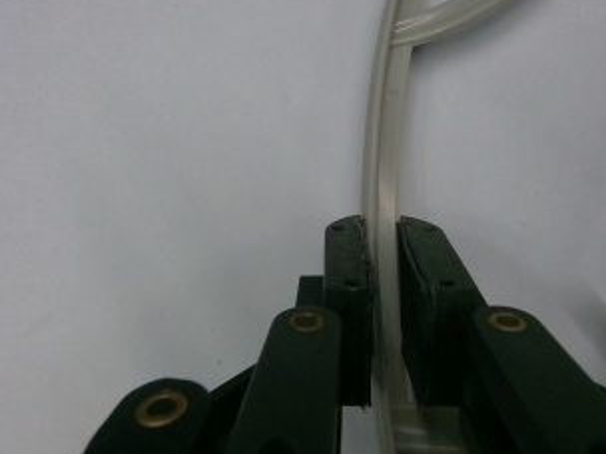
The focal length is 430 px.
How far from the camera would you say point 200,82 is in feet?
0.462

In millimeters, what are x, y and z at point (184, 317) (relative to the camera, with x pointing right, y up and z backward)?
(-30, -23, -115)

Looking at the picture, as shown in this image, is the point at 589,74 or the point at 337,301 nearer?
the point at 337,301

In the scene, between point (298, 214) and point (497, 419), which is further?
point (298, 214)

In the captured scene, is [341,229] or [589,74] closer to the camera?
[341,229]

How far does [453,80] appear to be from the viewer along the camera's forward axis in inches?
4.09

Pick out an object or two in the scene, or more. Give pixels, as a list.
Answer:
- hanger (379,202)

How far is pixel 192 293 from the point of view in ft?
0.398

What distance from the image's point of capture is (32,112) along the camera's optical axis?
0.498 ft

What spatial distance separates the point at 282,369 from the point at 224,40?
11.9 cm

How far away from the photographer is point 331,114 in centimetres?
12.7

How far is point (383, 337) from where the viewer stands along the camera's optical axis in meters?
0.088

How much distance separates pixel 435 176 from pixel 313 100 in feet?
0.160

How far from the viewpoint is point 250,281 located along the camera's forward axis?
0.103m

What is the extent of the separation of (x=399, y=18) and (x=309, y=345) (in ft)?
0.293

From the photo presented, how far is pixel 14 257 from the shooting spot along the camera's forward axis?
137 mm

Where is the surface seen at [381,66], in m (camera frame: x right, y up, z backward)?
(0.020, 0.040, -0.107)

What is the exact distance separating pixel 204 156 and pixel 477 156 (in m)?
0.079
